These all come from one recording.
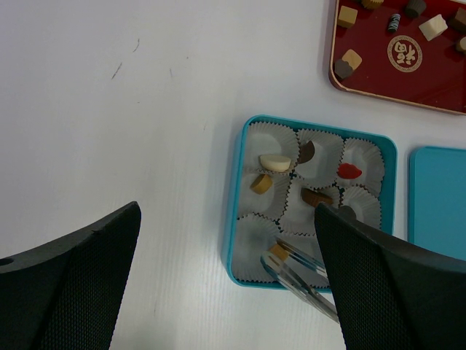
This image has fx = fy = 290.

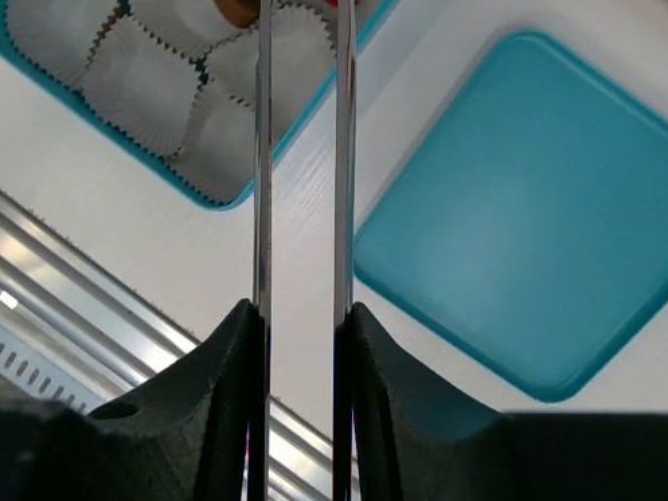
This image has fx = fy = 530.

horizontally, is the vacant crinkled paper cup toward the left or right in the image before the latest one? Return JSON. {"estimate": "right"}
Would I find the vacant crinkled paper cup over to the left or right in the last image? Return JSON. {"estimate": "left"}
